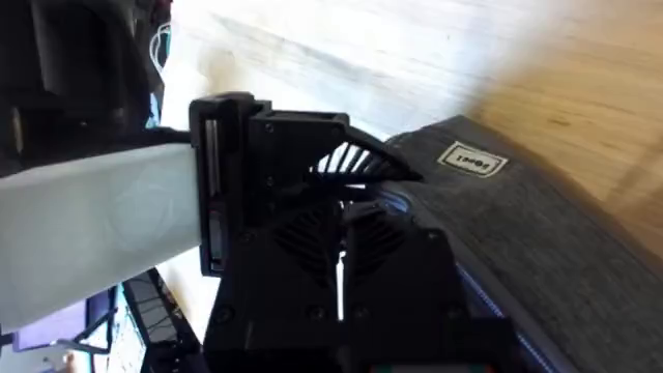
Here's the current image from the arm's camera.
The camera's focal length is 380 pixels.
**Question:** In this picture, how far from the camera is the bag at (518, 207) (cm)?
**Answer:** about 21.5 cm

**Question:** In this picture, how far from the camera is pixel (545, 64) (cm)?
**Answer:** about 24.7 cm

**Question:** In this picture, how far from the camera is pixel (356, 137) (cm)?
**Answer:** about 20.3 cm

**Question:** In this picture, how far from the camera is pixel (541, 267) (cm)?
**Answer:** about 17.9 cm

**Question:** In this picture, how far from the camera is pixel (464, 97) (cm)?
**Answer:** about 28.7 cm

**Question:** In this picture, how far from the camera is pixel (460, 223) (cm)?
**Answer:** about 20.6 cm

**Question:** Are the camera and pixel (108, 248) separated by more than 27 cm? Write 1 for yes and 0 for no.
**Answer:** 0

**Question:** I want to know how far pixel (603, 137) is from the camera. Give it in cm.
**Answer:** about 22.4 cm

